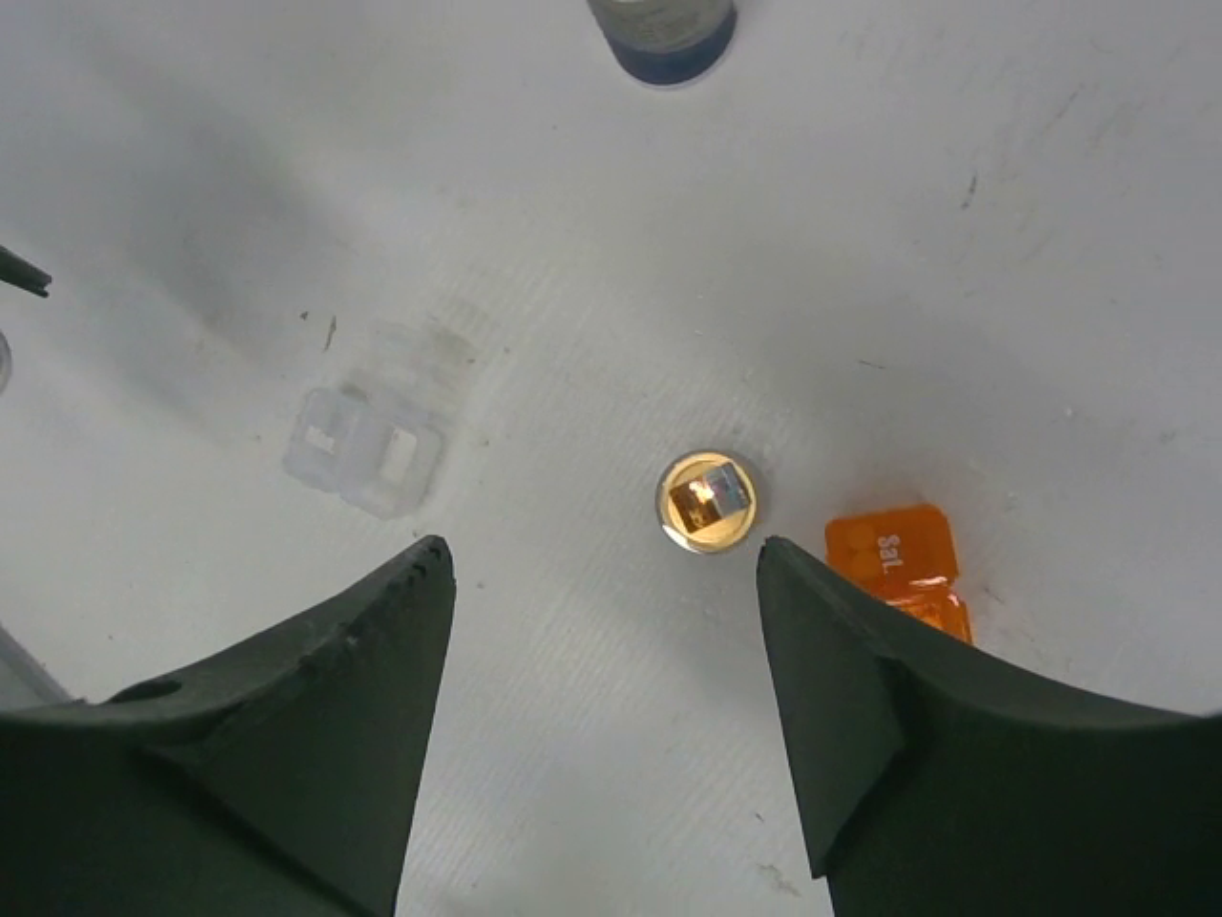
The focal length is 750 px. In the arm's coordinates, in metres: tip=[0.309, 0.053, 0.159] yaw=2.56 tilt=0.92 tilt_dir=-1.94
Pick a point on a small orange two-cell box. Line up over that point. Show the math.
Small orange two-cell box: at (898, 553)
Spot straight below the gripper: (704, 515)
Gap right in the picture ≈ 0.066 m
Gap up in the picture ≈ -0.011 m
Picture right, in the arm's axes = (cos(yaw), sin(yaw)) = (cos(2.56), sin(2.56)) = (-0.836, 0.549)
Picture up, in the arm's axes = (-sin(yaw), cos(yaw)) = (-0.549, -0.836)
Move = gap right × picture right + gap up × picture up = 0.066 × (-0.836, 0.549) + (-0.011) × (-0.549, -0.836) = (-0.049, 0.045) m
New position = tip + move = (0.309, 0.053) + (-0.049, 0.045) = (0.260, 0.098) m
Length of the move = √((-0.049)² + 0.045²) = 0.067 m
Lined up already (within 0.02 m)? 0.067 ≥ 0.02, so no
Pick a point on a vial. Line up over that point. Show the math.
Vial: at (663, 39)
Spot straight below the gripper: (704, 515)
Gap right in the picture ≈ -0.011 m
Gap up in the picture ≈ 0.164 m
Picture right, in the arm's axes = (cos(yaw), sin(yaw)) = (cos(2.56), sin(2.56)) = (-0.836, 0.549)
Picture up, in the arm's axes = (-sin(yaw), cos(yaw)) = (-0.549, -0.836)
Move = gap right × picture right + gap up × picture up = -0.011 × (-0.836, 0.549) + 0.164 × (-0.549, -0.836) = (-0.081, -0.143) m
New position = tip + move = (0.309, 0.053) + (-0.081, -0.143) = (0.228, -0.090) m
Length of the move = √((-0.081)² + (-0.143)²) = 0.164 m
Lined up already (within 0.02 m)? 0.164 ≥ 0.02, so no
